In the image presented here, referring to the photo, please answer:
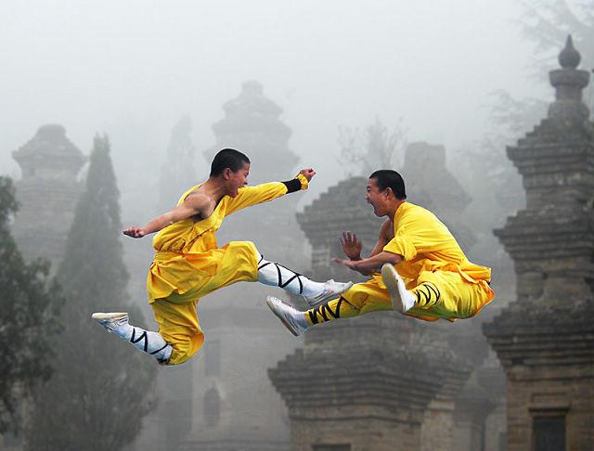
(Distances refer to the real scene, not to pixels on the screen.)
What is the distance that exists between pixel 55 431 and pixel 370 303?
99.1 ft

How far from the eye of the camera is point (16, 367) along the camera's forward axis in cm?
3250

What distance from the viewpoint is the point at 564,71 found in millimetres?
31156

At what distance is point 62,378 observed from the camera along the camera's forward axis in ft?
142

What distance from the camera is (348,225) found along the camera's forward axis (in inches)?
1382

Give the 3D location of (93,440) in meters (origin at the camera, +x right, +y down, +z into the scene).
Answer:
(-5.29, 5.58, 42.31)

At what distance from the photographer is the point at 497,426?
43.6 m

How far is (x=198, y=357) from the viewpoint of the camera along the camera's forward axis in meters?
56.2

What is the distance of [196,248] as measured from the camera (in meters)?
13.0

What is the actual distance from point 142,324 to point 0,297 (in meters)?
15.5

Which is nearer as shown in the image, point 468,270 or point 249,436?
point 468,270

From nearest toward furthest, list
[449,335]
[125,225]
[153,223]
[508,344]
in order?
[153,223] < [508,344] < [449,335] < [125,225]

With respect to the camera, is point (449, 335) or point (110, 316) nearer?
point (110, 316)

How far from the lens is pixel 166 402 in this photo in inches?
2191

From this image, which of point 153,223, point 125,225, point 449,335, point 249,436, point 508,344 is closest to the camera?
point 153,223

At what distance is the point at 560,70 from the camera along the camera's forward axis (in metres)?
31.0

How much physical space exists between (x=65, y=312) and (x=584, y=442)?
20.0m

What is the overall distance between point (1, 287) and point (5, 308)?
1.58 feet

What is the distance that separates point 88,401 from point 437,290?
3144 centimetres

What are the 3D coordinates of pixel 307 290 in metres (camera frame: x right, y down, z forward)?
(0.09, 0.53, 13.17)

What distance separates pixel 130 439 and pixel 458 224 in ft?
35.2

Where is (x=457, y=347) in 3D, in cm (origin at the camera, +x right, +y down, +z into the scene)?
(424, 323, 4316)

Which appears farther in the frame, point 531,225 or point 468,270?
point 531,225
